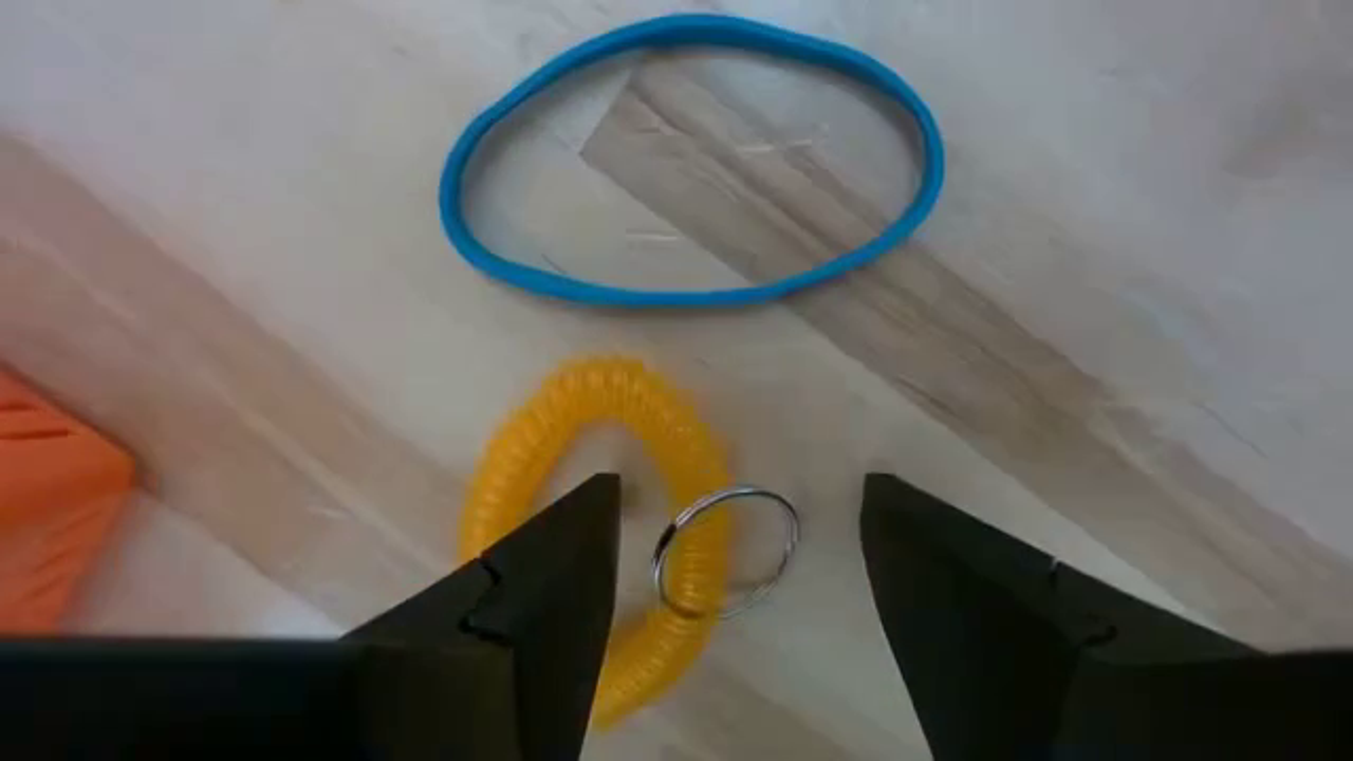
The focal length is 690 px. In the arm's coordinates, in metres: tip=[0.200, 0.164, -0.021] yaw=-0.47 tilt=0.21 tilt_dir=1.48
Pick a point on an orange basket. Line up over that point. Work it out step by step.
Orange basket: at (68, 474)
Where the gripper would land: (745, 500)
Offset right in the image ≈ -0.102 m
Offset up in the image ≈ 0.006 m
Image right, in the arm's axes = (cos(yaw), sin(yaw)) = (cos(-0.47), sin(-0.47)) = (0.892, -0.453)
Image up, in the arm's axes = (-sin(yaw), cos(yaw)) = (0.453, 0.892)
Move = offset right · image right + offset up · image up = -0.102 · (0.892, -0.453) + 0.006 · (0.453, 0.892) = (-0.088, 0.052) m
Target = tip + move = (0.200, 0.164) + (-0.088, 0.052) = (0.112, 0.216) m
Distance to move = √((-0.088)² + 0.052²) = 0.102 m
Lined up already (within 0.02 m)? 0.102 ≥ 0.02, so no
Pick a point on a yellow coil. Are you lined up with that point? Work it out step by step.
Yellow coil: at (599, 390)
Where the gripper would land: (745, 500)
Offset right in the image ≈ -0.022 m
Offset up in the image ≈ 0.018 m
Image right, in the arm's axes = (cos(yaw), sin(yaw)) = (cos(-0.47), sin(-0.47)) = (0.892, -0.453)
Image up, in the arm's axes = (-sin(yaw), cos(yaw)) = (0.453, 0.892)
Move = offset right · image right + offset up · image up = -0.022 · (0.892, -0.453) + 0.018 · (0.453, 0.892) = (-0.011, 0.026) m
Target = tip + move = (0.200, 0.164) + (-0.011, 0.026) = (0.189, 0.190) m
Distance to move = √((-0.011)² + 0.026²) = 0.028 m
Lined up (within 0.02 m)? 0.028 ≥ 0.02, so no
